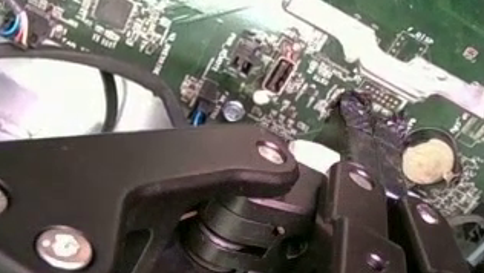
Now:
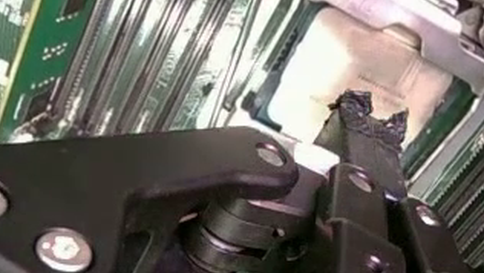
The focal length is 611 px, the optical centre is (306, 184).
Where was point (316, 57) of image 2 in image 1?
out of view
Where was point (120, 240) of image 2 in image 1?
on the gripper
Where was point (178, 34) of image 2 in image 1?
out of view
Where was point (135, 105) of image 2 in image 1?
out of view
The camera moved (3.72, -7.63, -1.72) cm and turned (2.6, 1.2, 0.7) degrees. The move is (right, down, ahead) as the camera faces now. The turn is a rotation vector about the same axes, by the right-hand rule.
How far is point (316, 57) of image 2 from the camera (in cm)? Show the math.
Match in image 1: out of view, so can't triangulate
Estimated depth ≈ 17.0 cm
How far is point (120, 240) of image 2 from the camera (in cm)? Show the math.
Match in image 1: it moves with the camera, so can't triangulate
Estimated depth ≈ 7.8 cm
